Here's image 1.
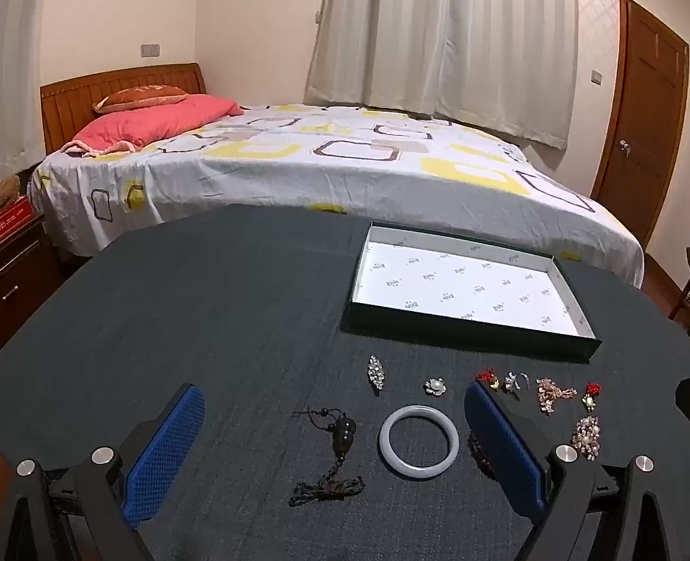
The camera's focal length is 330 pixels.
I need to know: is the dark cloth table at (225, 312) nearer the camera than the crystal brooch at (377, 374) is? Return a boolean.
False
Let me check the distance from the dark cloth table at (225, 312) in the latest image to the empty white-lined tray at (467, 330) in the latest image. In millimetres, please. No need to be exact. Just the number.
282
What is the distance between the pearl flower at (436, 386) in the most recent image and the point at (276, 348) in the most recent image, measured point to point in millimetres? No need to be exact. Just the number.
168
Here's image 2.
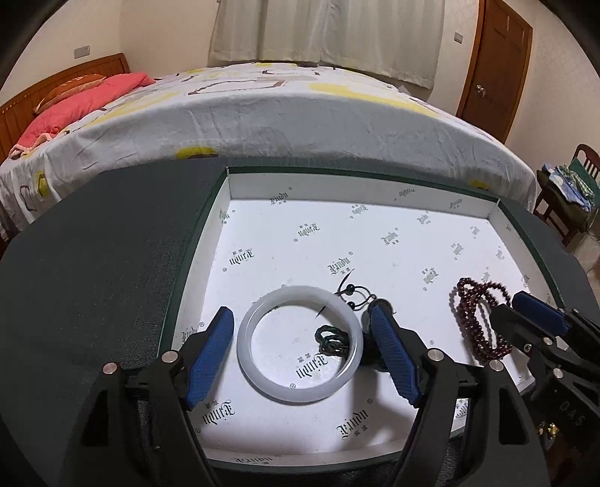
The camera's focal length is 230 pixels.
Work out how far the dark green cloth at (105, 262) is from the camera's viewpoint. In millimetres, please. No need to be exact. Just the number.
156
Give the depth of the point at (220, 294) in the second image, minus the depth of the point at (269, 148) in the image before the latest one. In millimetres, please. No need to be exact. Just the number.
-667
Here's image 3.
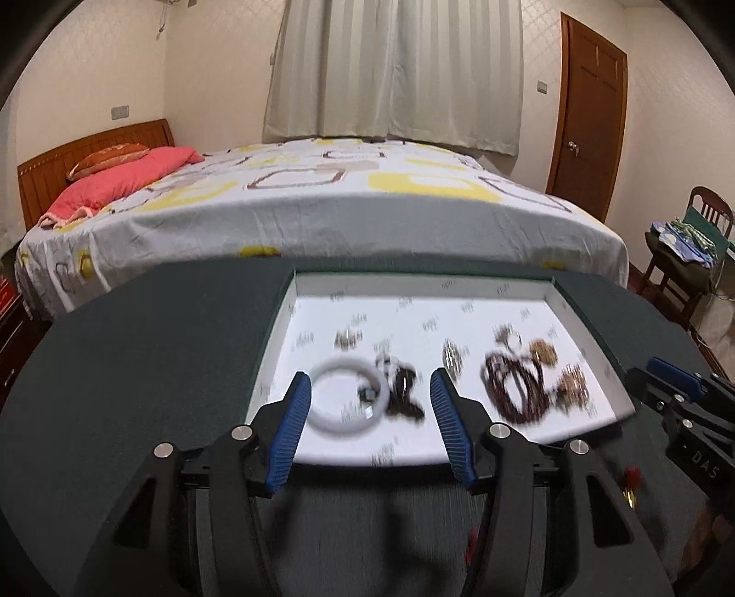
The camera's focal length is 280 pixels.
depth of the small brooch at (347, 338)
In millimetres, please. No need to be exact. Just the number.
269
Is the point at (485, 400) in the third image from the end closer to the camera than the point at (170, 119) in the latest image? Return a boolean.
True
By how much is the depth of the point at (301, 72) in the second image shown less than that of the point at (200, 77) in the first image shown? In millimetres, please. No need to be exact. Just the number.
1082
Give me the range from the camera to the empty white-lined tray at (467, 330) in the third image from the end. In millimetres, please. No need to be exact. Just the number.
335
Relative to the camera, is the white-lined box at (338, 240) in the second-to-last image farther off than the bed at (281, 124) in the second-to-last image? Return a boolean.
False
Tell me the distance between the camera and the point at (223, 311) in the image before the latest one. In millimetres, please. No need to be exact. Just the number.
108
